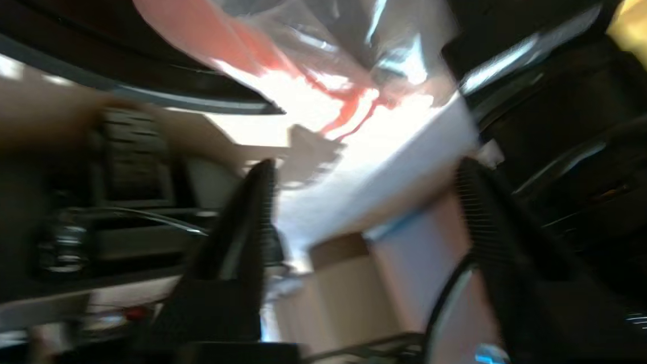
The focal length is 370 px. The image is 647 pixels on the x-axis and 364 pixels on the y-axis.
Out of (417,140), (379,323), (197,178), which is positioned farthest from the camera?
(379,323)

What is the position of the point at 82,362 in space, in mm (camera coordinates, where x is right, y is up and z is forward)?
(-270, -202, 417)

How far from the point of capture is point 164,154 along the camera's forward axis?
0.48 m

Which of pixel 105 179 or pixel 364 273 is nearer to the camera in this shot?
pixel 105 179

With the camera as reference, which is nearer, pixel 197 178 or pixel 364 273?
pixel 197 178

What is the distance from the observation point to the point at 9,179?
43.7 cm

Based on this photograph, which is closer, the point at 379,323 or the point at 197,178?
the point at 197,178

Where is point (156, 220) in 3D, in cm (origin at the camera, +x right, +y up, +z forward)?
(-18.2, -4.2, 40.9)

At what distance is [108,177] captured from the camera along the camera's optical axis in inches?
17.16

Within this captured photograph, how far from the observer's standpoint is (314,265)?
1.47 metres

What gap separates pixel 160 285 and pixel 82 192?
152mm

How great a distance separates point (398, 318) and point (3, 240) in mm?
1228

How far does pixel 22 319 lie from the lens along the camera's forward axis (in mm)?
357

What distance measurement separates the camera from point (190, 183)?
0.54 m

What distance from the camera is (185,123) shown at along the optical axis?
0.56 meters

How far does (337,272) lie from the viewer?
56.07 inches

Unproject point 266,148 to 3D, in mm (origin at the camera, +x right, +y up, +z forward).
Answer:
(-106, 61, 698)

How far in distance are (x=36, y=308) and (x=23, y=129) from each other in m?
0.24

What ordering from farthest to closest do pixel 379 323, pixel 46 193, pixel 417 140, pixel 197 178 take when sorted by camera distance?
pixel 379 323
pixel 417 140
pixel 197 178
pixel 46 193

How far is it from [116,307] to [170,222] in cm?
11.5

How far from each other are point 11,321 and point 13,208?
0.12 meters

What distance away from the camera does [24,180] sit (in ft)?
1.45
